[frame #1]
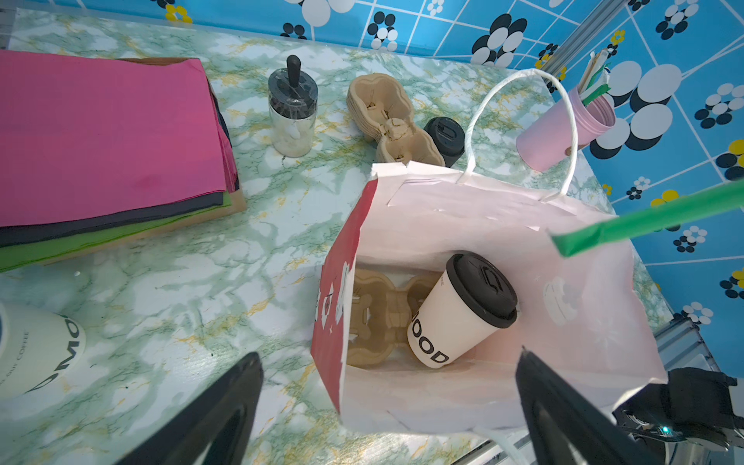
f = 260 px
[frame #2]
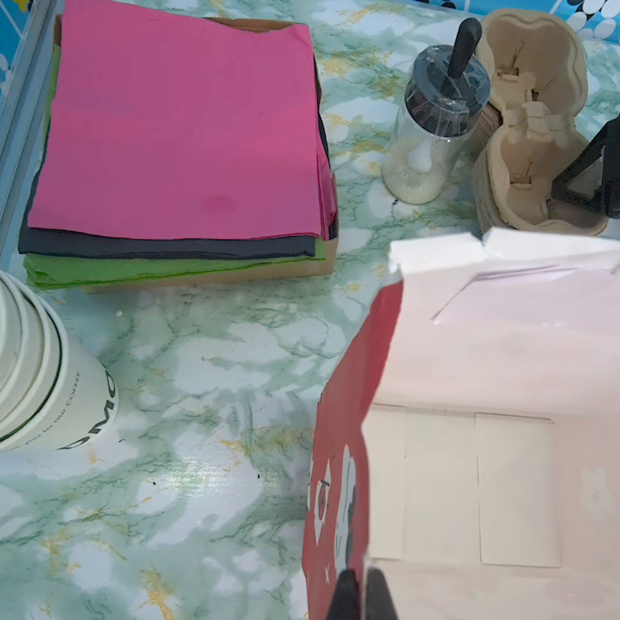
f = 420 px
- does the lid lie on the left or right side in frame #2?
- Right
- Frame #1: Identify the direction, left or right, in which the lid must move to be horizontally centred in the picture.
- Left
